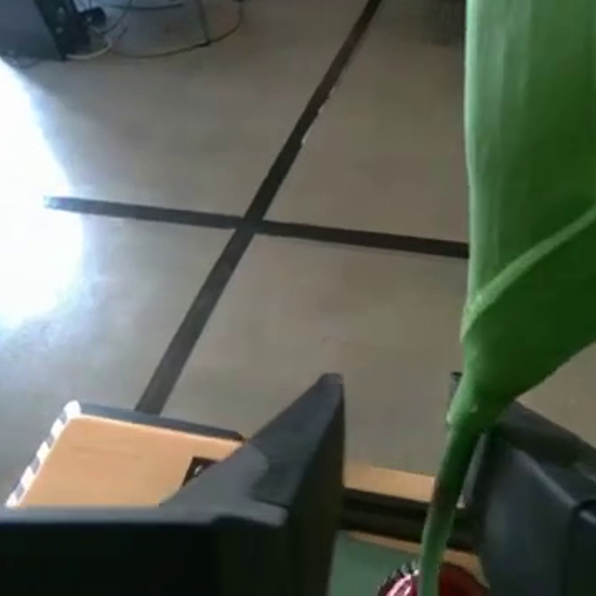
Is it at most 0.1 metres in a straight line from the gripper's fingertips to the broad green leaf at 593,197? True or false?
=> True.
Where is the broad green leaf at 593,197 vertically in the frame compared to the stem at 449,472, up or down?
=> Up.
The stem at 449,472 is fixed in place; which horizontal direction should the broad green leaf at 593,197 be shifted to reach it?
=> Left.
